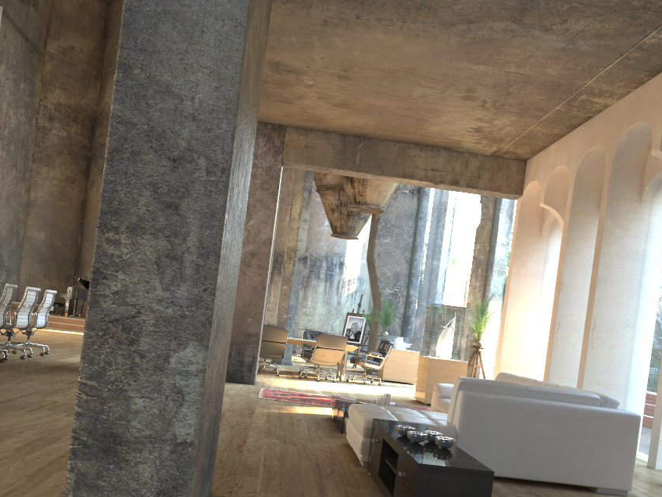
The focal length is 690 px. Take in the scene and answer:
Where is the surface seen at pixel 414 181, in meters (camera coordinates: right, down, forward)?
(1.26, -0.98, 10.58)

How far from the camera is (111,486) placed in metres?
2.38

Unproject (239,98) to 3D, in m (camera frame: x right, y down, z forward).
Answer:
(-0.33, -0.53, 2.57)

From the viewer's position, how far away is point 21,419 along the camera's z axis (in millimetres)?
4937

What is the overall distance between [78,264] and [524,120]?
1983cm

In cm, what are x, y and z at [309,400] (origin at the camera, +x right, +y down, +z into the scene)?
(-27, 196, 874)

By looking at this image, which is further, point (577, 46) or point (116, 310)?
point (577, 46)

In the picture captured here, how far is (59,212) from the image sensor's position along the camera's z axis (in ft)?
79.2

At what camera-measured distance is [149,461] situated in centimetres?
240

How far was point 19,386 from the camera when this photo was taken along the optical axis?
22.1ft

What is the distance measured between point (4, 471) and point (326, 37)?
5275 mm

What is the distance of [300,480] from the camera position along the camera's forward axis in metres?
4.08

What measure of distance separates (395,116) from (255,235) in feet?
8.60

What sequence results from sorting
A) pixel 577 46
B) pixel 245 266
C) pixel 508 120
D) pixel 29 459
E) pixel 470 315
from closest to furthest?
pixel 29 459 → pixel 577 46 → pixel 508 120 → pixel 245 266 → pixel 470 315

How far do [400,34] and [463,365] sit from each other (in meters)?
5.20

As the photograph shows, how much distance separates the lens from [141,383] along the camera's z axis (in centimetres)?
243

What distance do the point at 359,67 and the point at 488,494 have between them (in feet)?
18.8

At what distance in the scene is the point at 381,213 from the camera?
608 inches

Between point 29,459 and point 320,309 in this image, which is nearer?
point 29,459

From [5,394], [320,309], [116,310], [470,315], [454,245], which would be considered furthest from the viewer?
[470,315]

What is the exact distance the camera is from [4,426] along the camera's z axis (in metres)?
4.63

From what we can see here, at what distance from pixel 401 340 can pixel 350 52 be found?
20.9 meters

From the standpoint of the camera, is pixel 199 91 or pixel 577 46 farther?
pixel 577 46
